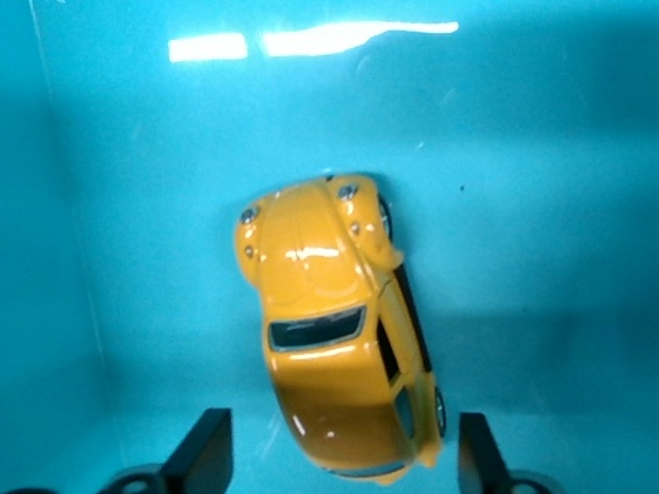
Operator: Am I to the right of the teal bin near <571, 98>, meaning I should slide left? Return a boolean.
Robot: False
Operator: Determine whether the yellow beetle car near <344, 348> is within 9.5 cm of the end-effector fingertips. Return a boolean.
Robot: True
